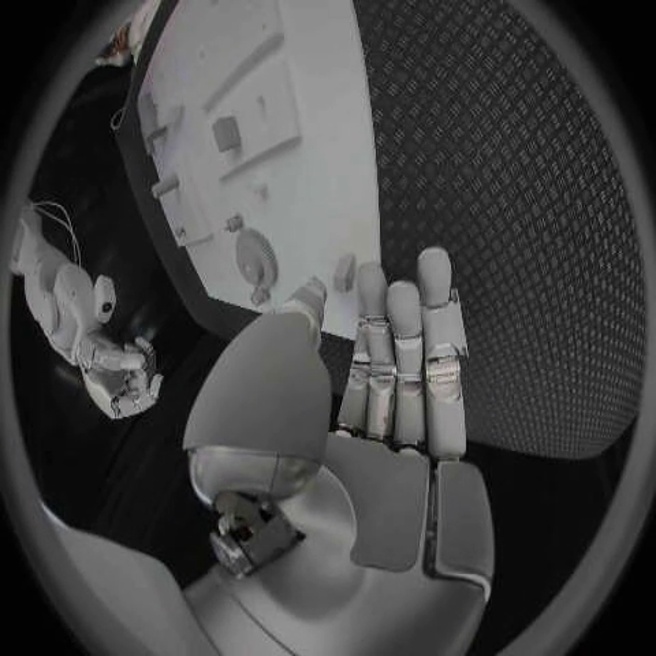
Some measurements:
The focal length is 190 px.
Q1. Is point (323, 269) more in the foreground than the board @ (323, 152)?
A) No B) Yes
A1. A) No

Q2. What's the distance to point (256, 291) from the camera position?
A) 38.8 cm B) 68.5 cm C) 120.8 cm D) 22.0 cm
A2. D) 22.0 cm

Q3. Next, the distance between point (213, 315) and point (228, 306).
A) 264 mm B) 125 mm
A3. B) 125 mm

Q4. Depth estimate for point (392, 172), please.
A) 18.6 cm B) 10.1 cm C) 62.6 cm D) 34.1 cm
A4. B) 10.1 cm

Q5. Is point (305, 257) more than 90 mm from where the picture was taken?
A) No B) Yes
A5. B) Yes

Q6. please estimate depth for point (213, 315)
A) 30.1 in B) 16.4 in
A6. B) 16.4 in

